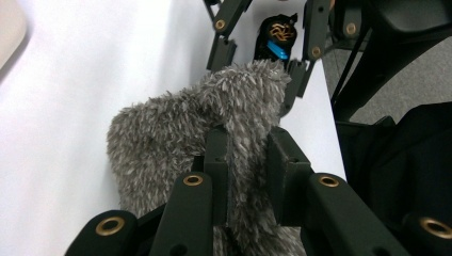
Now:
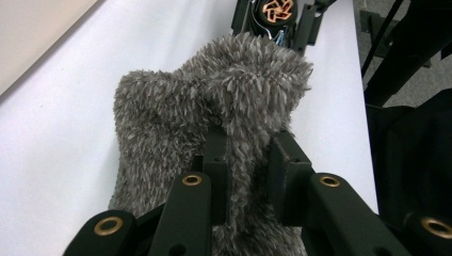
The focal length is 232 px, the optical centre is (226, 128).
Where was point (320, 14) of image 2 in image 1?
moved
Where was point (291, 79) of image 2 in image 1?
moved
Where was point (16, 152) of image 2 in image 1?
out of view
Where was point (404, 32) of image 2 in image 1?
[369, 53]
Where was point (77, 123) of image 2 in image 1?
out of view
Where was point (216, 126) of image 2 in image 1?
moved
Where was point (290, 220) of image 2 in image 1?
on the gripper
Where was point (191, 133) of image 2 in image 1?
moved
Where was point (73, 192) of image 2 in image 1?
out of view
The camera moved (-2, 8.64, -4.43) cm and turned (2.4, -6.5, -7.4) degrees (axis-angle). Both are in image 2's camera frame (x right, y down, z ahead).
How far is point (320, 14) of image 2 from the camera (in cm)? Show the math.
Same point in image 1: it moved, so can't triangulate
Depth ≈ 15.9 cm
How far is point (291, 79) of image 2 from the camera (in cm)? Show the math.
Same point in image 1: it moved, so can't triangulate
Depth ≈ 9.0 cm
